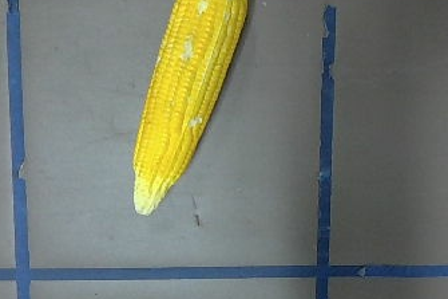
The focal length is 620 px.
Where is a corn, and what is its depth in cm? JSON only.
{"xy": [209, 14], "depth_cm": 43.8}
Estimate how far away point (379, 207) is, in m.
0.508
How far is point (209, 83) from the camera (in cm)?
45.0
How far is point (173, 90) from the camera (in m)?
0.444
